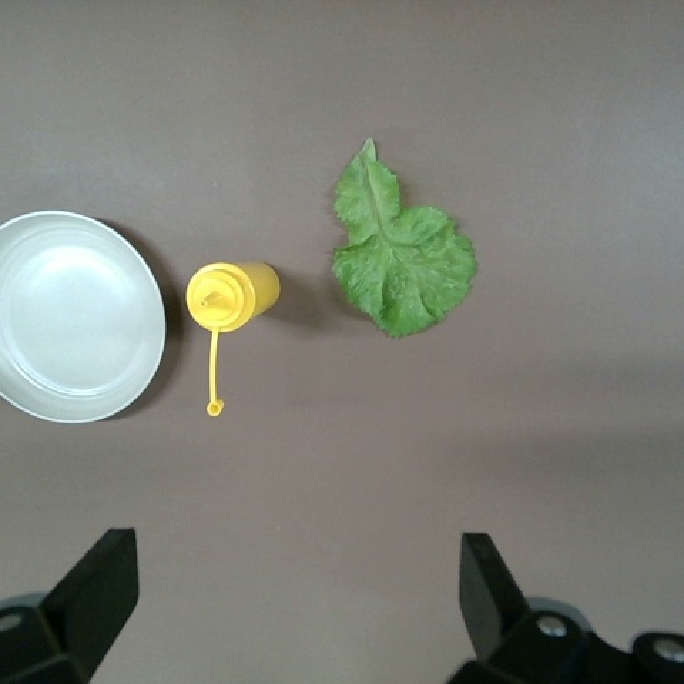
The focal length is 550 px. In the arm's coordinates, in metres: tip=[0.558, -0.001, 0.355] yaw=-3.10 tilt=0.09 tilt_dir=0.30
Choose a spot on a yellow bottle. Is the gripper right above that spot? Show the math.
Yellow bottle: at (227, 292)
Where the gripper would land: (357, 355)
Error right in the image ≈ -0.077 m
Error up in the image ≈ 0.066 m
Image right, in the arm's axes = (cos(yaw), sin(yaw)) = (cos(-3.10), sin(-3.10)) = (-0.999, -0.042)
Image up, in the arm's axes = (-sin(yaw), cos(yaw)) = (0.042, -0.999)
Move = error right × image right + error up × image up = -0.077 × (-0.999, -0.042) + 0.066 × (0.042, -0.999) = (0.080, -0.063) m
New position = tip + move = (0.558, -0.001) + (0.080, -0.063) = (0.638, -0.064) m
Length of the move = √(0.080² + (-0.063)²) = 0.102 m
Lined up (within 0.02 m)? 0.102 ≥ 0.02, so no
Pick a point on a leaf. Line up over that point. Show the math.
Leaf: at (403, 267)
Where the gripper would land: (357, 355)
Error right in the image ≈ 0.043 m
Error up in the image ≈ 0.081 m
Image right, in the arm's axes = (cos(yaw), sin(yaw)) = (cos(-3.10), sin(-3.10)) = (-0.999, -0.042)
Image up, in the arm's axes = (-sin(yaw), cos(yaw)) = (0.042, -0.999)
Move = error right × image right + error up × image up = 0.043 × (-0.999, -0.042) + 0.081 × (0.042, -0.999) = (-0.040, -0.083) m
New position = tip + move = (0.558, -0.001) + (-0.040, -0.083) = (0.518, -0.084) m
Length of the move = √((-0.040)² + (-0.083)²) = 0.092 m
Lined up to begin with (within 0.02 m)? 0.092 ≥ 0.02, so no
